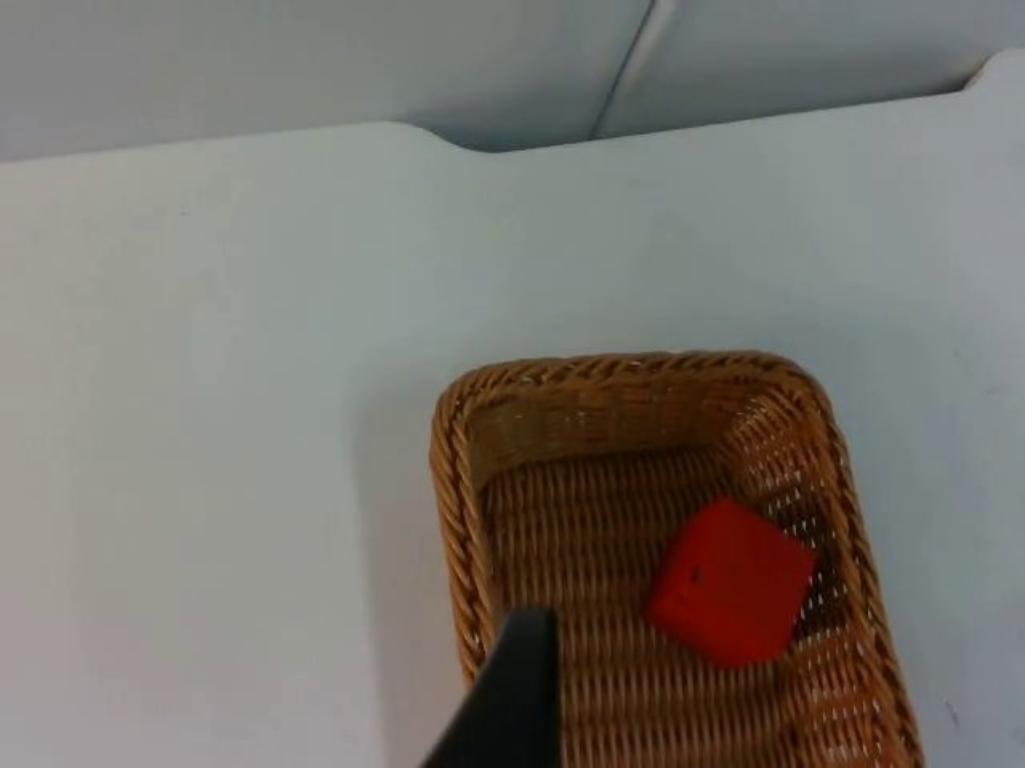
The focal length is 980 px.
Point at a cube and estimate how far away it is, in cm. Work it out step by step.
Position in the image: (731, 580)
Edges: (695, 652), (773, 525)
Apparent span = √((773 - 695)² + (652 - 525)²) = 149 px
Physical span ≈ 6.6 cm
Distance = focal length · physical span / apparent span = 980 · 6.6 / 149 = 43.4 cm
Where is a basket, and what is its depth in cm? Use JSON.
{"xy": [452, 498], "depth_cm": 39.1}
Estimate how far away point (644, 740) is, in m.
0.427
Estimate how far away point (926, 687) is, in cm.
47.8
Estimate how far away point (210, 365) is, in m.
0.460
